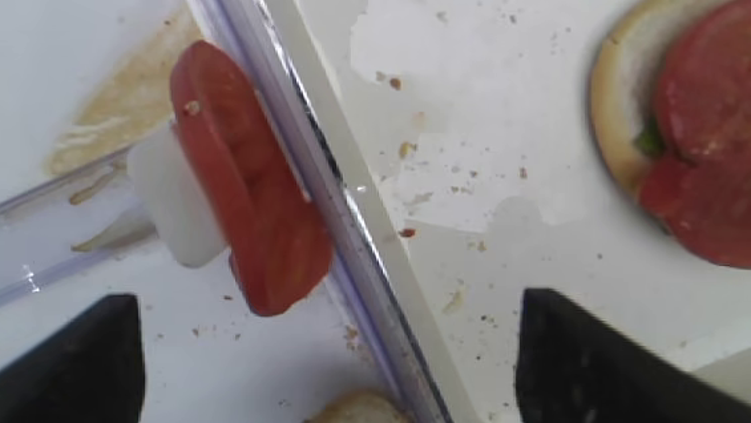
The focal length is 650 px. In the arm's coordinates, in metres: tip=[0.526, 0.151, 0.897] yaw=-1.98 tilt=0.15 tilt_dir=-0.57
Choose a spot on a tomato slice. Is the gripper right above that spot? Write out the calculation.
Tomato slice: pixel (277, 234)
Where the gripper would land: (320, 203)
Gap right in the picture ≈ -0.014 m
Gap up in the picture ≈ -0.004 m
Picture right, in the arm's axes = (cos(yaw), sin(yaw)) = (cos(-1.98), sin(-1.98)) = (-0.398, -0.917)
Picture up, in the arm's axes = (-sin(yaw), cos(yaw)) = (0.917, -0.398)
Move = gap right × picture right + gap up × picture up = -0.014 × (-0.398, -0.917) + (-0.004) × (0.917, -0.398) = (0.002, 0.014) m
Goal = tip + move = (0.526, 0.151) + (0.002, 0.014) = (0.528, 0.165) m
Distance to move = √(0.002² + 0.014²) = 0.014 m
Lined up (within 0.02 m)? 0.014 < 0.02, so yes
